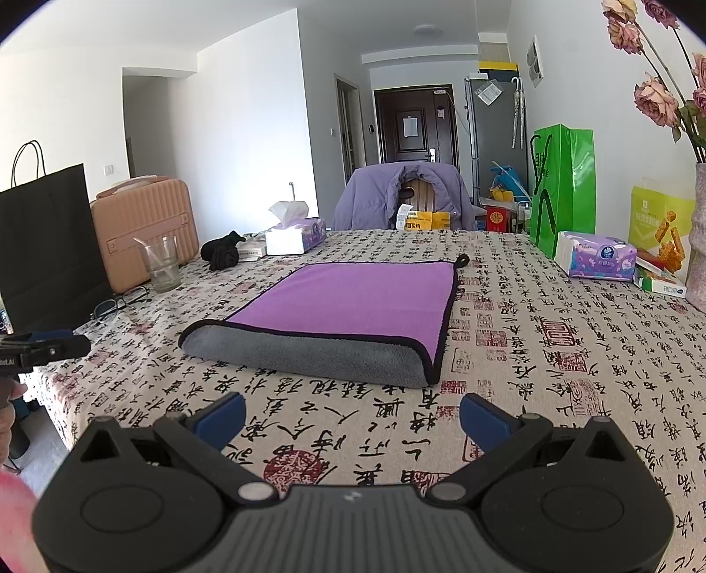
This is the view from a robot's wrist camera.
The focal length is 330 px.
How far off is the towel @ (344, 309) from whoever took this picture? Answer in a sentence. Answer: The towel @ (344, 309) appears at a camera distance of 16.8 inches.
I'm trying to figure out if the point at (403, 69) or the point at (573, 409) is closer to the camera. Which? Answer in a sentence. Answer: In the comparison between the point at (403, 69) and the point at (573, 409), the closer to the camera is the point at (573, 409).
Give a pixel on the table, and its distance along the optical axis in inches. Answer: (552, 375), 10.3 inches
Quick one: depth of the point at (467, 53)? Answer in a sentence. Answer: Seen from the camera, the point at (467, 53) lies at a depth of 126.4 inches.
